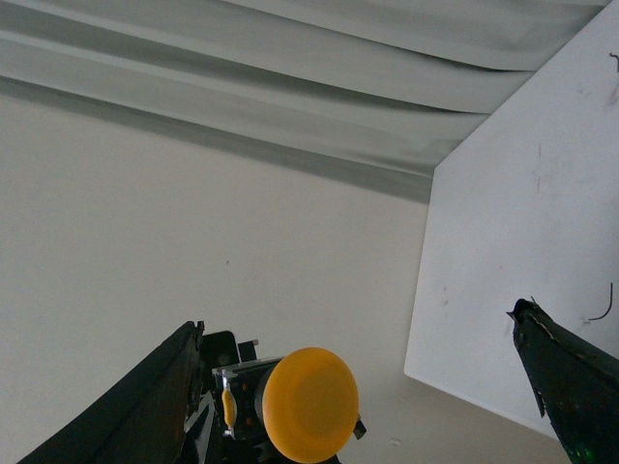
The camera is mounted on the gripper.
Are my finger tips less than 0.02 meters off from the yellow button located at (x=310, y=400)?
A) No
B) Yes
A
